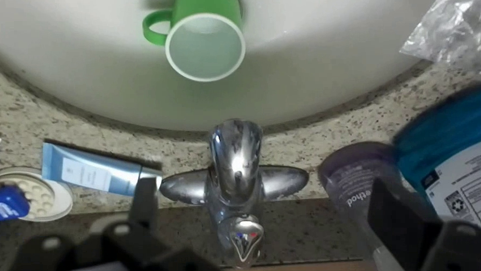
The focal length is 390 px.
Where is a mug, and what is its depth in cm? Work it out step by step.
Location: (207, 4)
Opposite edges: (168, 61), (239, 5)
Span in the image = sqrt((239 - 168)**2 + (61 - 5)**2) = 90 px
Actual span ~ 9.0 cm
Depth = focal length * actual span / span in the image = 390 * 9.0 / 90 = 39.0 cm
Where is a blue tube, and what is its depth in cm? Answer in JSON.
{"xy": [90, 170], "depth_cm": 38.7}
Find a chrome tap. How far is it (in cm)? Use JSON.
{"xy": [237, 161], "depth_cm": 29.8}
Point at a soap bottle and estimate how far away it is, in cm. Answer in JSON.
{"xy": [361, 180], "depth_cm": 36.9}
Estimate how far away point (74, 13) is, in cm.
40.3
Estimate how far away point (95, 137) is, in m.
0.379
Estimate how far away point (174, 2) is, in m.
0.406
